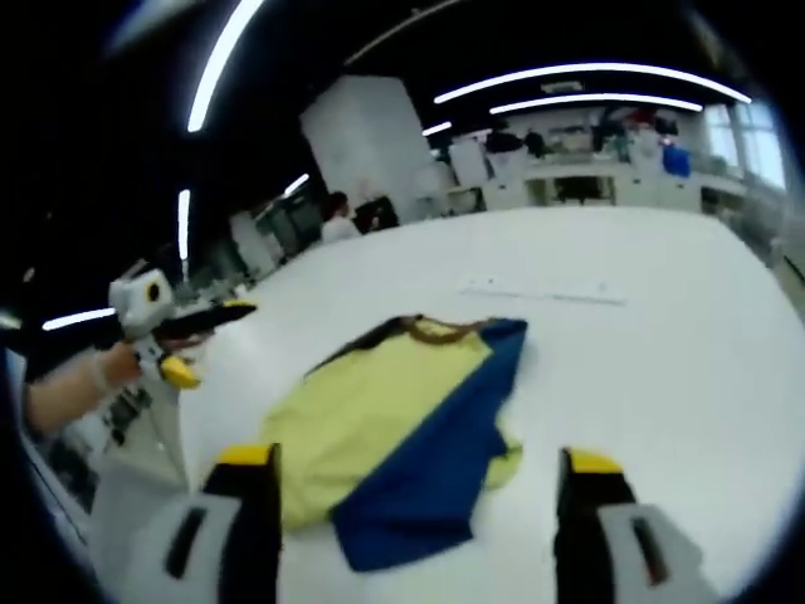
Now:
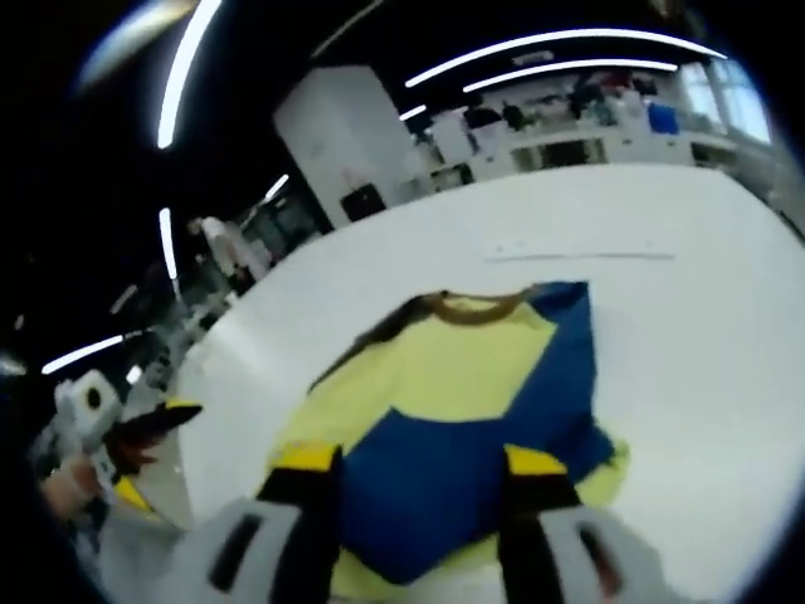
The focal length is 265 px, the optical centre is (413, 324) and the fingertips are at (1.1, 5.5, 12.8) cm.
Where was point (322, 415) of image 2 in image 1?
[307, 395]
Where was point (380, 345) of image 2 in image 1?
[361, 352]
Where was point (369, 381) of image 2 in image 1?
[345, 378]
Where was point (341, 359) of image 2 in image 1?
[330, 357]
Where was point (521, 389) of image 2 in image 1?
[445, 395]
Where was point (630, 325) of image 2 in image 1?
[557, 360]
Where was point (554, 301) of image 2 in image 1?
[498, 333]
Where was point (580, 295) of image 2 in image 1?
[519, 331]
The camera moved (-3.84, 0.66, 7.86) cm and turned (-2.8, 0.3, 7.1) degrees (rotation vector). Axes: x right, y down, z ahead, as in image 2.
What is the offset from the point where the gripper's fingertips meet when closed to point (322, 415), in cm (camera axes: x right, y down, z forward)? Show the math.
Same point in image 1: (307, 395)
Lens distortion: too large to triangulate
Depth by eye ≈ 21.1 cm
Right of the camera ≈ -7.9 cm
Down from the camera ≈ 8.0 cm
Offset = (right, down, depth) − fingertips = (-7.9, 8.0, 21.1) − (1.1, 5.5, 12.8) = (-9.0, 2.5, 8.3) cm
If I closed now, would that point be between the fingertips? no
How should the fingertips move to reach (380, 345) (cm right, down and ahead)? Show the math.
Same point in image 1: (361, 352)
Lens distortion: too large to triangulate
Depth by eye ≈ 31.3 cm
Right of the camera = (x − centre x) × depth / focal length = (380 − 413) × 31.3 / 265 = -3.9 cm
Down from the camera = (y − centre y) × depth / focal length = (345 − 324) × 31.3 / 265 = 2.5 cm
Offset = (right, down, depth) − fingertips = (-3.9, 2.5, 31.3) − (1.1, 5.5, 12.8) = (-5.0, -3.0, 18.5) cm
If I closed now, would that point be between the fingertips? no
